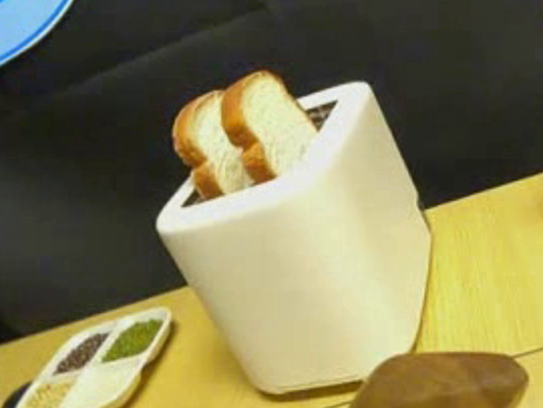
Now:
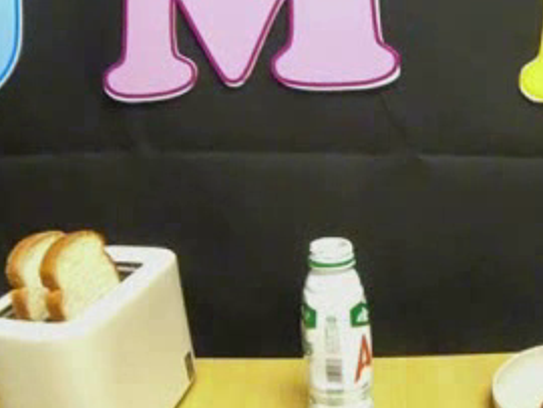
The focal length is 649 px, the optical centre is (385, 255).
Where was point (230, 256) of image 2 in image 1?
[414, 92]
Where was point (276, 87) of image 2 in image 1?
out of view
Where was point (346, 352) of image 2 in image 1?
out of view
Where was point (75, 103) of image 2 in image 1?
out of view
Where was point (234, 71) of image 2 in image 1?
out of view
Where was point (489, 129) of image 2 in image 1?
out of view
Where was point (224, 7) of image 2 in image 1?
out of view
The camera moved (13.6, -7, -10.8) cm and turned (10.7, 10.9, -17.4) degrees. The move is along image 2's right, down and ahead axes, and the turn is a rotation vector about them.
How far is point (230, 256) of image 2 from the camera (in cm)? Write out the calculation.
In image 1: (414, 92)
Lens distortion: too large to triangulate
Depth by eye ≈ 79.7 cm
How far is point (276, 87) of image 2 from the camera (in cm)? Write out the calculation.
In image 1: out of view, so can't triangulate
Depth by eye ≈ 74.2 cm
